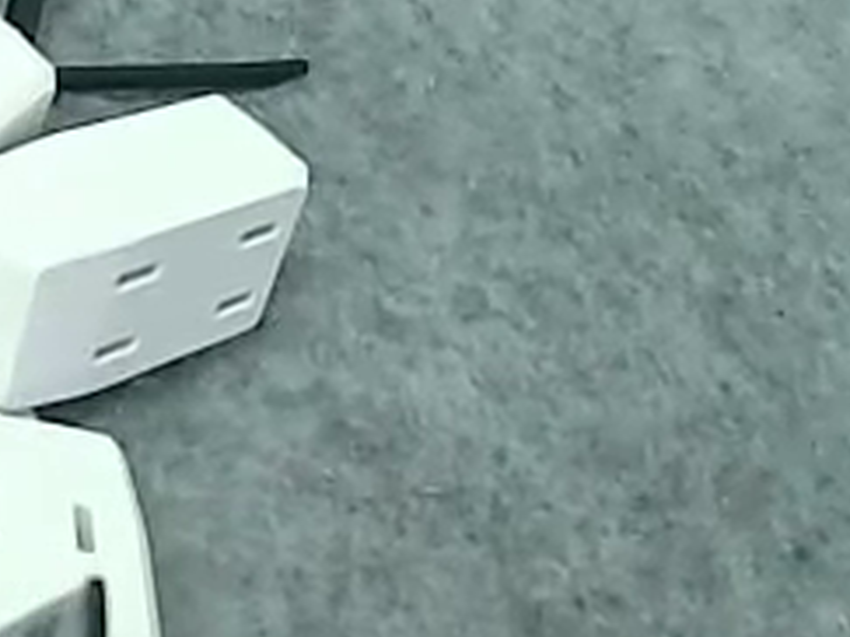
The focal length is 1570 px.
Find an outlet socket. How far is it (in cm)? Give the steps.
Position in the image: (113, 246)
Edges: (58, 135), (144, 372)
Size in pixels = √((144 − 58)² + (372 − 135)²) = 252 px
Physical size ≈ 3.2 cm
Distance = focal length × physical size / size in pixels = 1570 × 3.2 / 252 = 19.9 cm
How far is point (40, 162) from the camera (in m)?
0.187
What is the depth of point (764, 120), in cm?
31.8
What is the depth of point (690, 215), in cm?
29.2
